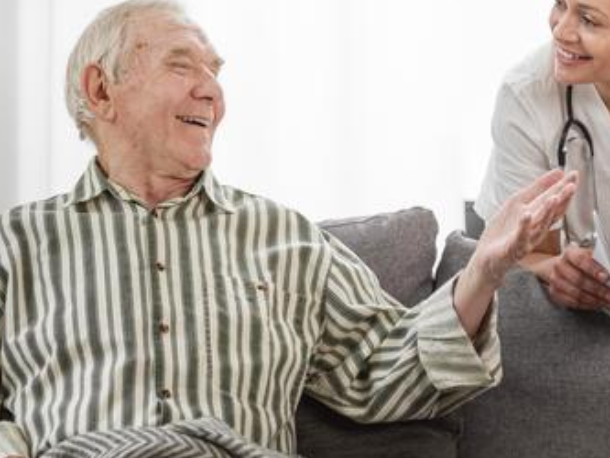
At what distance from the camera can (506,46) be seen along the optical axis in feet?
11.1

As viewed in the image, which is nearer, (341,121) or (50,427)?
(50,427)

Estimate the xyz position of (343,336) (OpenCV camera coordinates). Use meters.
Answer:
(0.05, 0.14, 2.41)

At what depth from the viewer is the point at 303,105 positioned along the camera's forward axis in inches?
132

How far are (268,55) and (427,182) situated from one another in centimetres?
37

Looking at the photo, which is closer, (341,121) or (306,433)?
(306,433)

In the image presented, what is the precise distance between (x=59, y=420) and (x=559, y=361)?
2.22 feet

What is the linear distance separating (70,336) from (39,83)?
1082 mm

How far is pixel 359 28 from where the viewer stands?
333 centimetres

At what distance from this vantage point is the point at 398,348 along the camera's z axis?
93.4 inches

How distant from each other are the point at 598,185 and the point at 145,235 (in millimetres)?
651

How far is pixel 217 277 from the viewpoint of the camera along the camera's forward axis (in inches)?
93.3

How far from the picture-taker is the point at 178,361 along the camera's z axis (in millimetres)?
2305

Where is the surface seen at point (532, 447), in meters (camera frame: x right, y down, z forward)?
(0.30, 0.29, 2.48)

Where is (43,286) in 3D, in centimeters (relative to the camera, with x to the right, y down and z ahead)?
(-33, 7, 236)

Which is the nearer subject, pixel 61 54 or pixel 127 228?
pixel 127 228

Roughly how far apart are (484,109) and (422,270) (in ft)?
2.91

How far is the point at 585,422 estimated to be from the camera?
248cm

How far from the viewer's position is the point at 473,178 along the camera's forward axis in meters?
3.43

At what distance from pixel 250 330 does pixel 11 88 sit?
1.12 m

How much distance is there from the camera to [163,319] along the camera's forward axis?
2.32 meters
